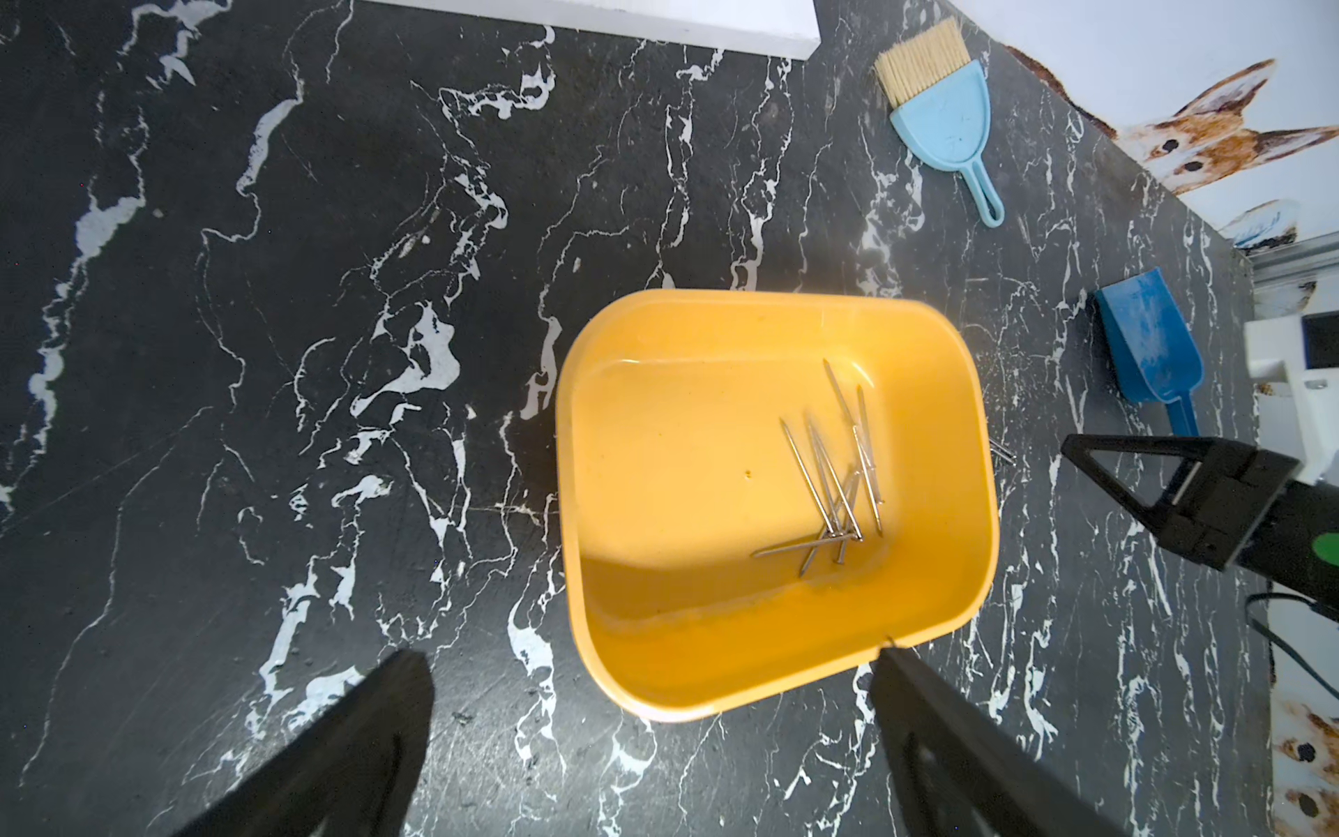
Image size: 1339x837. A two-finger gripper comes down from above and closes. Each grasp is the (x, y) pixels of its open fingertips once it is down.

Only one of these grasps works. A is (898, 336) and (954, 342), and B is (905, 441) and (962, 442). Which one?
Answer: B

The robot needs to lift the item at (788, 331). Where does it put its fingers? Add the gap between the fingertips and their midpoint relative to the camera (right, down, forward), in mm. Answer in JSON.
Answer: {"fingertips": [[760, 280], [778, 363]], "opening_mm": 43, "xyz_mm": [62, -44, 253]}

